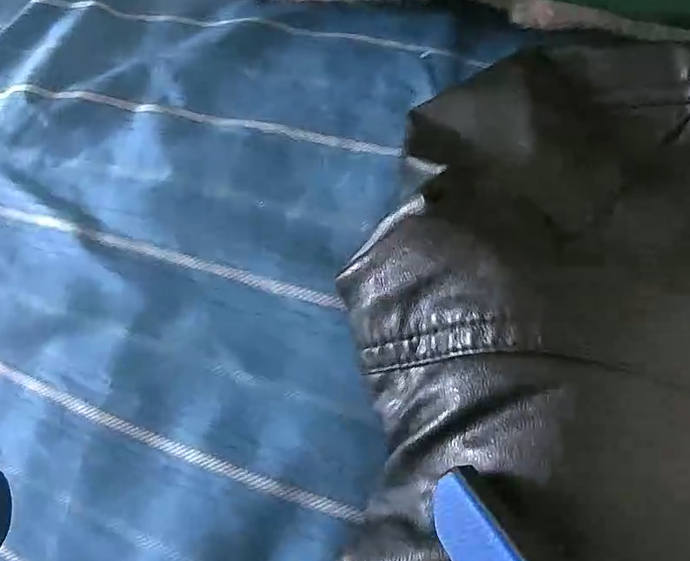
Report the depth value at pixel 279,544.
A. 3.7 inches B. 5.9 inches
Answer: B. 5.9 inches
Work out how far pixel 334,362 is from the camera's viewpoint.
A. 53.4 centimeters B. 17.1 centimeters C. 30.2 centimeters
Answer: B. 17.1 centimeters
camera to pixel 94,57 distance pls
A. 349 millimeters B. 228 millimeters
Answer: B. 228 millimeters
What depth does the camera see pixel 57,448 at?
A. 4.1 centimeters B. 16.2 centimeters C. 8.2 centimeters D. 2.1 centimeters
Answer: B. 16.2 centimeters
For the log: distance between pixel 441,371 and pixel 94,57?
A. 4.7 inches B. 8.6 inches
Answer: B. 8.6 inches
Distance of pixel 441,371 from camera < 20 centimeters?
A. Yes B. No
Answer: A. Yes
